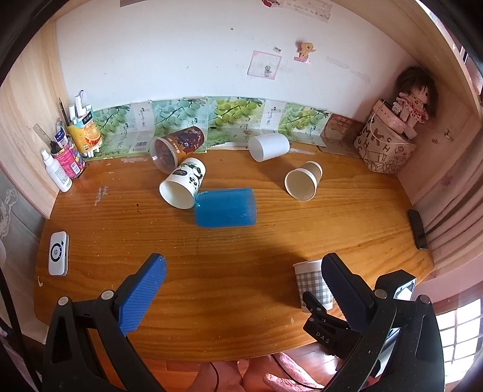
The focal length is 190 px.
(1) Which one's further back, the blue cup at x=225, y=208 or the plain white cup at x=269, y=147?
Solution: The plain white cup is deeper.
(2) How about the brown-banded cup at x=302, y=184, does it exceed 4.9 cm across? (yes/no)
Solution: yes
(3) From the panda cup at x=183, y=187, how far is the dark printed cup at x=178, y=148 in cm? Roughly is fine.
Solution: Close to 9 cm.
